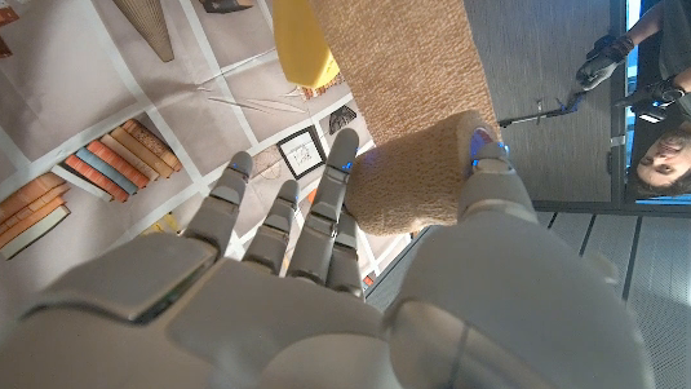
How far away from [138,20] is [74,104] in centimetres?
16.7

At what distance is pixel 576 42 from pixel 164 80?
201.1 centimetres

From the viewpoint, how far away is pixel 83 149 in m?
0.441

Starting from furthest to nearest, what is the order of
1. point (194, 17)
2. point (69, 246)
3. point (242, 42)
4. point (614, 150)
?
point (614, 150)
point (242, 42)
point (194, 17)
point (69, 246)

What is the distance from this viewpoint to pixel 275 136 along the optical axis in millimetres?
661

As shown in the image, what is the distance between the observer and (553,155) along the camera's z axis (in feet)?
6.253

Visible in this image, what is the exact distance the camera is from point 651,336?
46.69 inches

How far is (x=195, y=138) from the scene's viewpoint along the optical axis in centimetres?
53.1

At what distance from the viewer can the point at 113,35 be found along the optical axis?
45.9 cm

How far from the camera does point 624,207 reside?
1775 millimetres

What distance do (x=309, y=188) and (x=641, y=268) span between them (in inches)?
67.71

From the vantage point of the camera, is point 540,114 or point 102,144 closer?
point 102,144

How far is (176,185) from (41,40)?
0.827 ft

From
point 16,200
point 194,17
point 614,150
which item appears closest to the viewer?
point 16,200

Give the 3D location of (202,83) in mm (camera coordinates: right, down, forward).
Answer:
(-281, -199, 557)

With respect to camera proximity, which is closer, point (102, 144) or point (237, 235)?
point (102, 144)

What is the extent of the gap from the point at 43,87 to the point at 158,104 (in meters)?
0.146

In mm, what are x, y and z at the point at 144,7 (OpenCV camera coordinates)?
(-342, -292, 483)

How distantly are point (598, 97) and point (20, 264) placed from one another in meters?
2.313

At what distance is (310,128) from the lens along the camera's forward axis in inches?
28.12

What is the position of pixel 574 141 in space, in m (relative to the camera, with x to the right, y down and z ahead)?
(1.351, -0.284, 1.809)

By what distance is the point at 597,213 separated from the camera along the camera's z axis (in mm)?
1867

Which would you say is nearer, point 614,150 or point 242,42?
point 242,42
